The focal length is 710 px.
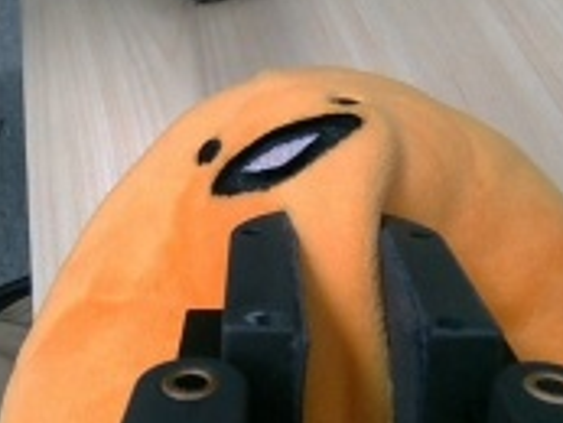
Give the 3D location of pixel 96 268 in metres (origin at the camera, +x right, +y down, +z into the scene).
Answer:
(-0.031, 0.010, 0.119)

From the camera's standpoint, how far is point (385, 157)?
4.47 inches

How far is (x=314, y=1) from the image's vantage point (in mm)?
284

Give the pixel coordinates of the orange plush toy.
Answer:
(336,317)

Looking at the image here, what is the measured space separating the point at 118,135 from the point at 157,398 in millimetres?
220

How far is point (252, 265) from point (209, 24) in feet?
0.74

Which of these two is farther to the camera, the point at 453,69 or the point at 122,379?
the point at 453,69

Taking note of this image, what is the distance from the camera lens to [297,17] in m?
0.28

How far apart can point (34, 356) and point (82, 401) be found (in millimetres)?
16

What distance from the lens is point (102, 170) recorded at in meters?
0.27

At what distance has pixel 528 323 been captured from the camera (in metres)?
0.11

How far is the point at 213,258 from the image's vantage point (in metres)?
0.11

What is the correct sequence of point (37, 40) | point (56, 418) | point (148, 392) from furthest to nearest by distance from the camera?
point (37, 40)
point (56, 418)
point (148, 392)

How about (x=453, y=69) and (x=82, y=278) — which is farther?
(x=453, y=69)

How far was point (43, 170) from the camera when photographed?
275mm

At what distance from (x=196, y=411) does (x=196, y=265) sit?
47 millimetres

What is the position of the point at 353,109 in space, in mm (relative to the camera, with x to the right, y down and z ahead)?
(13, -18, 127)

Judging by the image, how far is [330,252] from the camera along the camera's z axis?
0.317ft
